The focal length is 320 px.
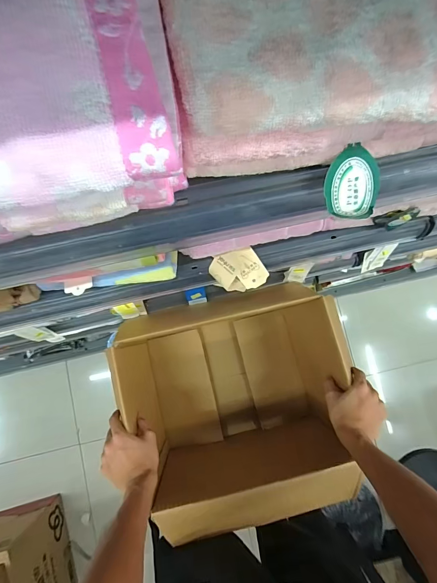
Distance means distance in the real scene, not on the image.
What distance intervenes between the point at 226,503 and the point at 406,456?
1.070 metres

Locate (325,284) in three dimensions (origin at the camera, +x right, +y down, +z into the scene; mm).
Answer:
(398, -27, 1190)

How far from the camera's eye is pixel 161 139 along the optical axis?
13.1 centimetres

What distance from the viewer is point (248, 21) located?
0.156 meters

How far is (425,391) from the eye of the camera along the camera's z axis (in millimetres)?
1364

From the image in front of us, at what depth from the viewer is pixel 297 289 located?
0.681 metres

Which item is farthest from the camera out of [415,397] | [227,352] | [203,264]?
[415,397]

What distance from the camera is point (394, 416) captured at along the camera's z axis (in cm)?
135.7

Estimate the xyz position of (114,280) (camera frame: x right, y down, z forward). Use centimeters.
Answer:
(-13.8, -1.4, 42.7)

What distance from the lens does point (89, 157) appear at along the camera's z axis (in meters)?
0.130

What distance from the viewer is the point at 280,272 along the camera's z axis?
69.6 cm

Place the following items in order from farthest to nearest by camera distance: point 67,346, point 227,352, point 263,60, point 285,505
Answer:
point 67,346
point 227,352
point 285,505
point 263,60

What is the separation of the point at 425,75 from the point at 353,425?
0.537m

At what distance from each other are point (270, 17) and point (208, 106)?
0.174ft

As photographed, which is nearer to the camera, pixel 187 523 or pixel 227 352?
pixel 187 523

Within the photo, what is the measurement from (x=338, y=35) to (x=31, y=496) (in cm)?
164.4

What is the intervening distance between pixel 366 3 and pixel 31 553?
1487 millimetres

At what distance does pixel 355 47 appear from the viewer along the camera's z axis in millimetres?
150

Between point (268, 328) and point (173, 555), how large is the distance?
533 mm

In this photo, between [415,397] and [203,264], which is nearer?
[203,264]

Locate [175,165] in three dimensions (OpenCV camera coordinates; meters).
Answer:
(-0.018, -0.054, 0.136)

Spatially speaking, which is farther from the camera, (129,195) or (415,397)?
(415,397)

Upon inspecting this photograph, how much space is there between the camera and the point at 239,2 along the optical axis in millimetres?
157
